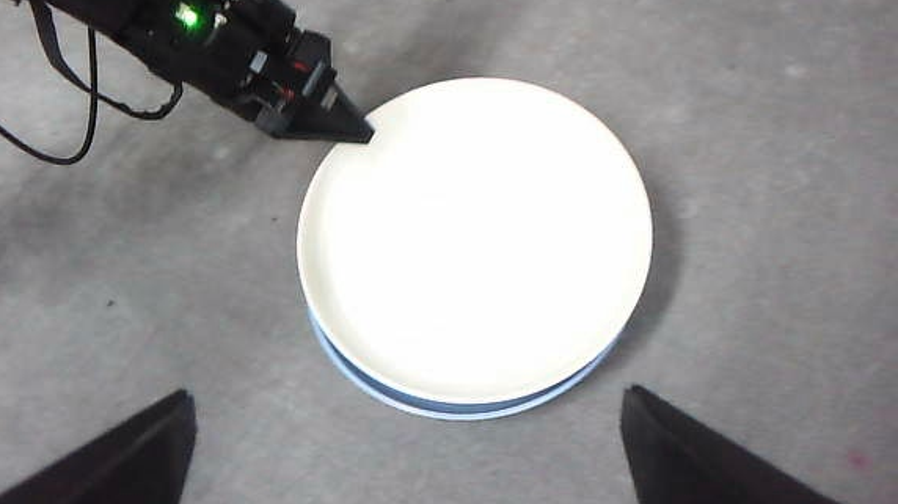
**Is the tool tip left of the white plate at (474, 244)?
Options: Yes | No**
Yes

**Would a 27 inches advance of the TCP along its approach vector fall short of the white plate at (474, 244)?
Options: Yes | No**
No

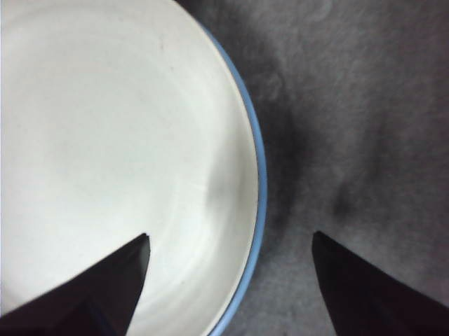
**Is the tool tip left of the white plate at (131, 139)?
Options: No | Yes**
No

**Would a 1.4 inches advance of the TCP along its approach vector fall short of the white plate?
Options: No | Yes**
Yes

